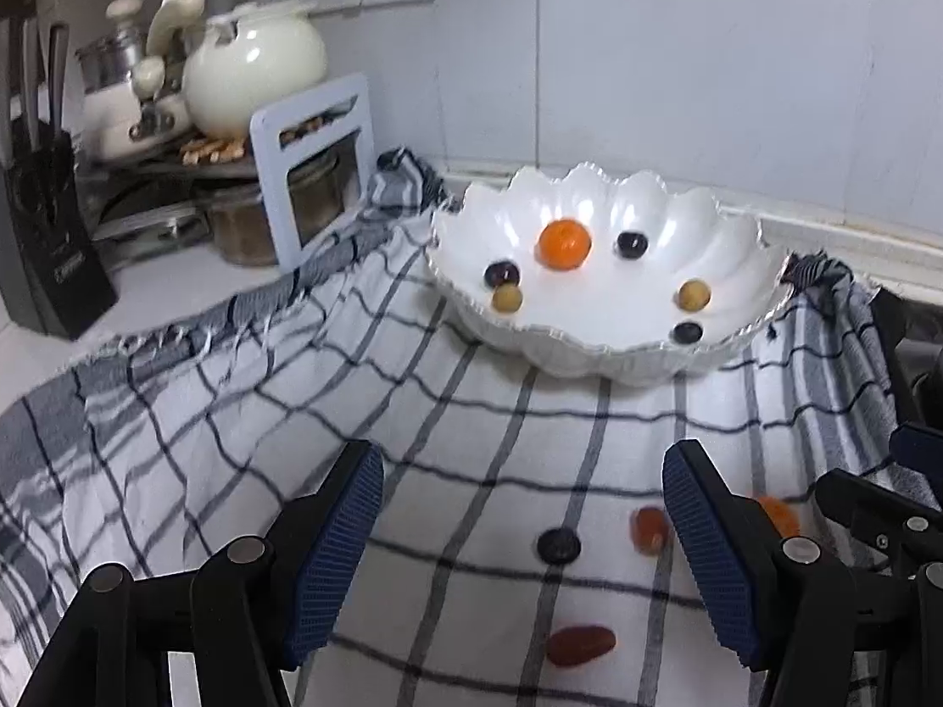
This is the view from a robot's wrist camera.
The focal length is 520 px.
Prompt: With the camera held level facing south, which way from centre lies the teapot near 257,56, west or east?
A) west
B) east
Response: B) east

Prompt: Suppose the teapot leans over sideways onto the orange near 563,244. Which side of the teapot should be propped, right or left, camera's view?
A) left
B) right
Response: B) right

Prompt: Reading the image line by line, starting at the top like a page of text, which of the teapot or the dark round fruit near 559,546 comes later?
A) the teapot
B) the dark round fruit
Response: B) the dark round fruit

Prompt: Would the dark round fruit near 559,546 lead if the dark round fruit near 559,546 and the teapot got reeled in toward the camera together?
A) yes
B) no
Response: A) yes

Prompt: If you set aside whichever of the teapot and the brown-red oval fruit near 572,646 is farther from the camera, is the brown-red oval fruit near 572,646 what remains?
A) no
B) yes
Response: B) yes

